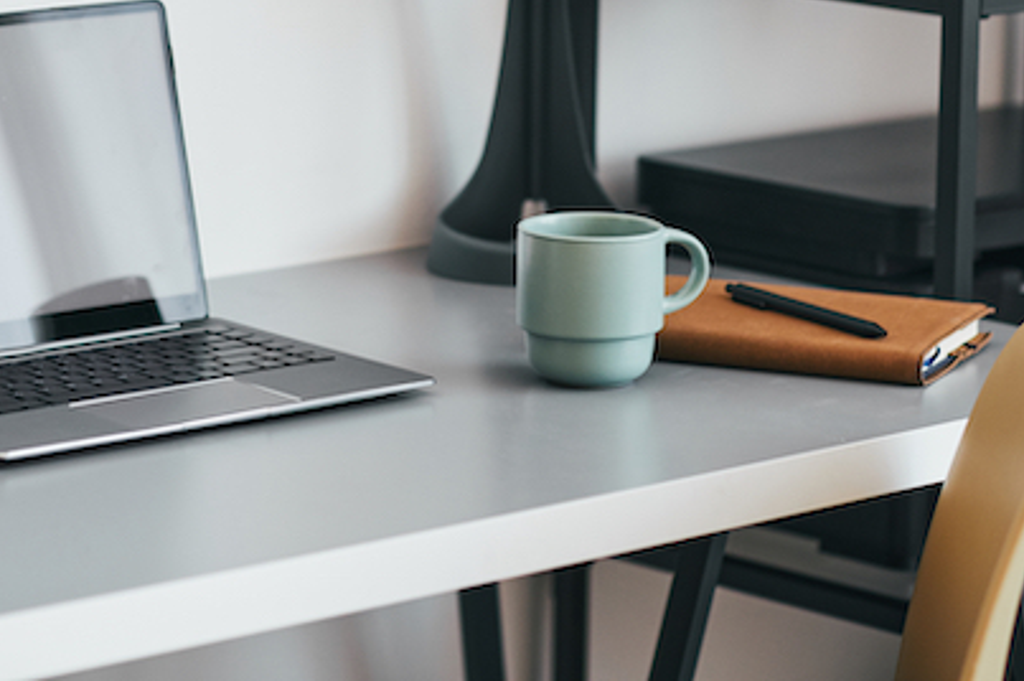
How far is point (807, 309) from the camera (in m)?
2.657
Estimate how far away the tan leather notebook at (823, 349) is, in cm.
262.3
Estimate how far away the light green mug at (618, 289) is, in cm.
255.6
